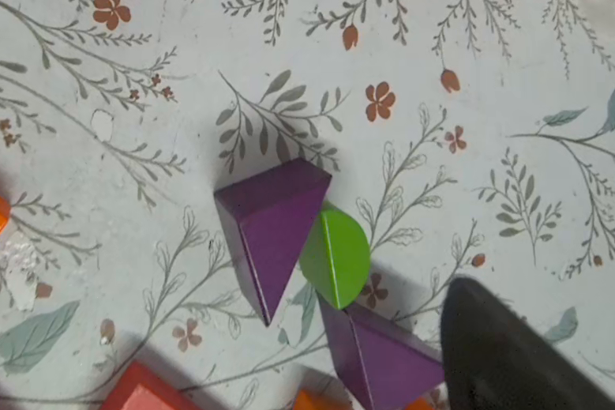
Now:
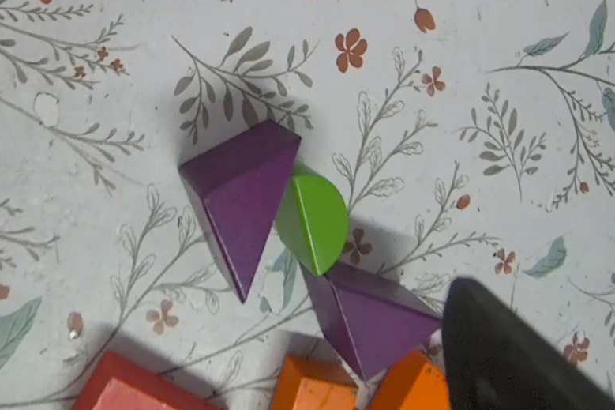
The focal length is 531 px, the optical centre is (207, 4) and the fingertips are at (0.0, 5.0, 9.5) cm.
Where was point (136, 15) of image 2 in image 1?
[189, 48]
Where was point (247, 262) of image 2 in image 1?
[273, 289]
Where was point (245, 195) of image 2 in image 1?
[277, 223]
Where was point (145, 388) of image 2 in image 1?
[168, 400]
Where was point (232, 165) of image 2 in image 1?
[263, 196]
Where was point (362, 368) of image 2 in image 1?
[374, 407]
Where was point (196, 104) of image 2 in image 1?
[235, 136]
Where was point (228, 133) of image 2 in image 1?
[261, 166]
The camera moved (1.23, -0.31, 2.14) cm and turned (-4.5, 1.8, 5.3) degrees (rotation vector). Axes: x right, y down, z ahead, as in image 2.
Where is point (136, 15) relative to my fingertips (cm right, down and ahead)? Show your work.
Same point in image 1: (189, 48)
Lens distortion: small
With the camera's turn undone = (189, 48) rotated by (4.5, -1.8, -5.3) degrees = (175, 9)
Disparity in x = 175 - 136 = 39 px
Pixels from centre = 175 - 207 = -32 px
Depth = (focal length * move right - pixels from centre * move ahead) / disparity = (531 * 1.23 - (-32) * 2.14) / 39 = (653.13 - (-68.48)) / 39 = 721.61 / 39 = 18.5 cm
Right of the camera = (x - centre x) * depth / focal length = (136 - 207) * 18.5 / 531 = -2.5 cm
Down from the camera = (y - centre y) * depth / focal length = (15 - 4) * 18.5 / 531 = 0.4 cm
From the fingertips = (right, down, depth) - fingertips = (-2.5, 0.4, 18.5) - (0.0, 5.0, 9.5) = (-2.5, -4.6, 9.0) cm
Would closing now pinch that exact spot? no
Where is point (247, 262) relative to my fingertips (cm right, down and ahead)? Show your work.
Same point in image 1: (273, 289)
Lens distortion: small, but non-square pixels can throw off triangulation
Depth by eye ~ 18.1 cm
Right of the camera ~ 1.4 cm
Down from the camera ~ 8.2 cm
From the fingertips = (right, down, depth) - fingertips = (1.4, 8.2, 18.1) - (0.0, 5.0, 9.5) = (1.4, 3.2, 8.6) cm
Would closing now pinch that exact spot? no
